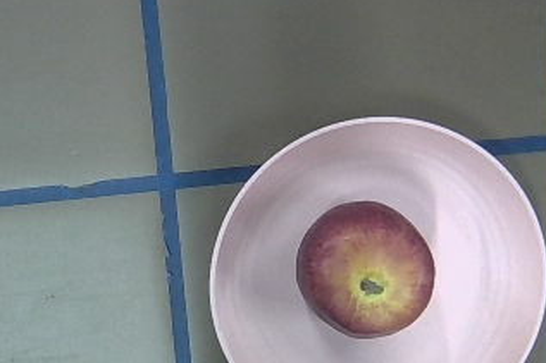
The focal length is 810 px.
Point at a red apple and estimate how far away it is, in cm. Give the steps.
Pixel: (364, 257)
Edges: (317, 221), (415, 319)
Span in pixels = sqrt((415 - 317)**2 + (319 - 221)**2) = 139 px
Actual span ~ 7.4 cm
Depth = focal length * actual span / span in pixels = 810 * 7.4 / 139 = 43.1 cm
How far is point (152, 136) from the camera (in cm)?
49.3
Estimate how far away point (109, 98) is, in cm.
49.0
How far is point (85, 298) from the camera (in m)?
0.51
